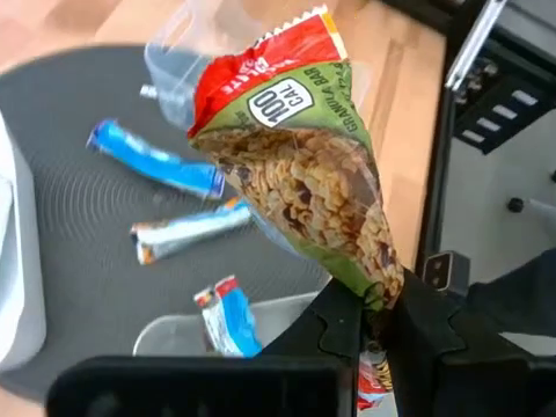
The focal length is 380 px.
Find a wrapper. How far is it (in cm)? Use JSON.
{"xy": [279, 132], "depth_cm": 8.5}
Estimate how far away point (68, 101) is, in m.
0.37
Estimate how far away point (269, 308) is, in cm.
36.0
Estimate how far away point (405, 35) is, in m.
0.60
